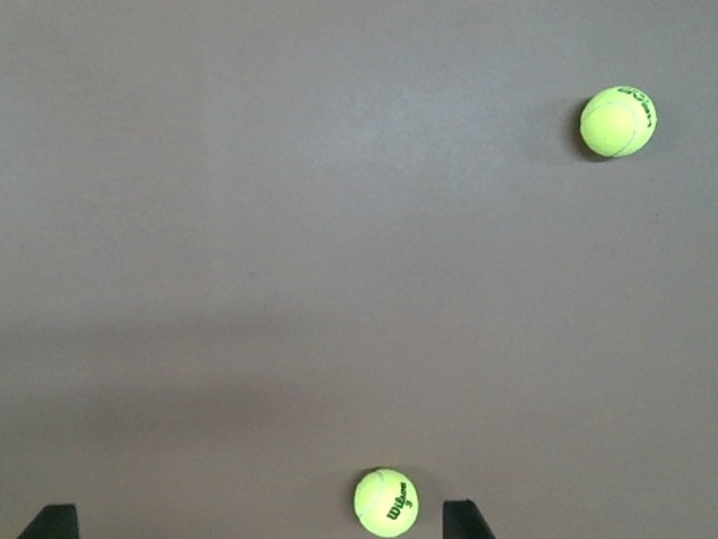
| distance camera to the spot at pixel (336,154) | 652 mm |
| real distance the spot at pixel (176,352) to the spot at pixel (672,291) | 538 mm |
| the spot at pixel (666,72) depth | 665 mm |
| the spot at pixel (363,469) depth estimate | 689 mm |
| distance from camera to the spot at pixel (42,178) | 634 mm |
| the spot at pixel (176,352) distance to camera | 663 mm |
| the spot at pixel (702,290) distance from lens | 691 mm |
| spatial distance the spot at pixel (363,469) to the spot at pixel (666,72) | 525 mm |
